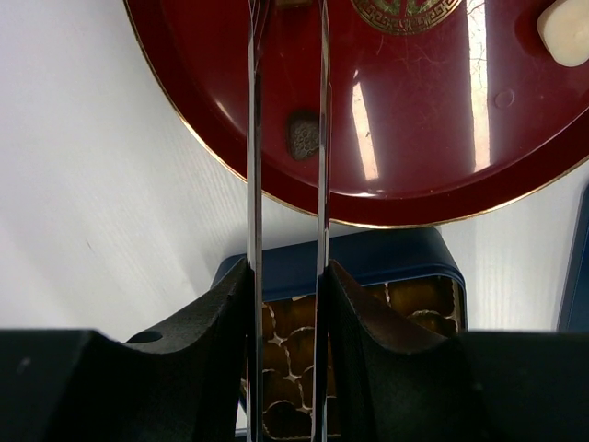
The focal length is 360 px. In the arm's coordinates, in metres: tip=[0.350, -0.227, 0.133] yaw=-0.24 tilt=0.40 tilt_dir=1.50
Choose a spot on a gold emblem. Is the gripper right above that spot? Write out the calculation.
Gold emblem: at (398, 17)
Spot straight below the gripper: (300, 173)
Gap right in the picture ≈ 0.053 m
Gap up in the picture ≈ 0.094 m
Picture right, in the arm's axes = (cos(yaw), sin(yaw)) = (cos(-0.24), sin(-0.24)) = (0.971, -0.238)
Picture up, in the arm's axes = (-sin(yaw), cos(yaw)) = (0.238, 0.971)
Move = gap right × picture right + gap up × picture up = 0.053 × (0.971, -0.238) + 0.094 × (0.238, 0.971) = (0.074, 0.079) m
New position = tip + move = (0.350, -0.227) + (0.074, 0.079) = (0.424, -0.148) m
Length of the move = √(0.074² + 0.079²) = 0.108 m
Lined up (within 0.02 m)? 0.108 ≥ 0.02, so no
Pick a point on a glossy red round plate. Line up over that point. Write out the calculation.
Glossy red round plate: at (458, 117)
Spot straight below the gripper: (300, 173)
Gap right in the picture ≈ 0.099 m
Gap up in the picture ≈ 0.041 m
Picture right, in the arm's axes = (cos(yaw), sin(yaw)) = (cos(-0.24), sin(-0.24)) = (0.971, -0.238)
Picture up, in the arm's axes = (-sin(yaw), cos(yaw)) = (0.238, 0.971)
Move = gap right × picture right + gap up × picture up = 0.099 × (0.971, -0.238) + 0.041 × (0.238, 0.971) = (0.106, 0.016) m
New position = tip + move = (0.350, -0.227) + (0.106, 0.016) = (0.456, -0.211) m
Length of the move = √(0.106² + 0.016²) = 0.107 m
Lined up before moving (within 0.02 m)? 0.107 ≥ 0.02, so no
